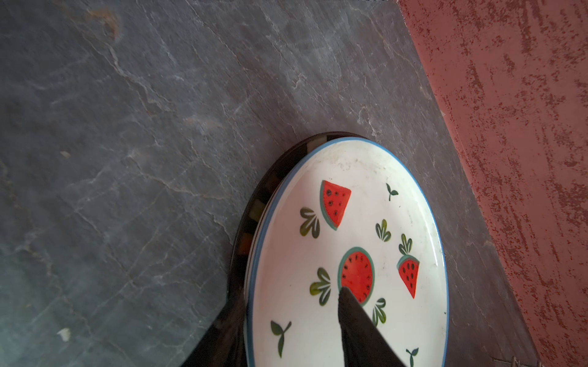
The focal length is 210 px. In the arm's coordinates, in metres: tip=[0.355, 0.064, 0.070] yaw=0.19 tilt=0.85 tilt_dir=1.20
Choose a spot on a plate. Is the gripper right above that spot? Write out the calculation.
Plate: at (348, 228)
Where the gripper would land: (268, 290)
Offset right in the picture ≈ 0.069 m
Offset up in the picture ≈ 0.031 m
Picture right, in the arm's axes = (cos(yaw), sin(yaw)) = (cos(0.19), sin(0.19)) = (0.982, 0.189)
Picture up, in the arm's axes = (-sin(yaw), cos(yaw)) = (-0.189, 0.982)
Move = offset right * picture right + offset up * picture up = 0.069 * (0.982, 0.189) + 0.031 * (-0.189, 0.982) = (0.062, 0.043) m
Target = tip + move = (0.355, 0.064) + (0.062, 0.043) = (0.417, 0.107) m
Distance to move = sqrt(0.062^2 + 0.043^2) = 0.075 m
Lined up (within 0.02 m)? 0.075 >= 0.02, so no
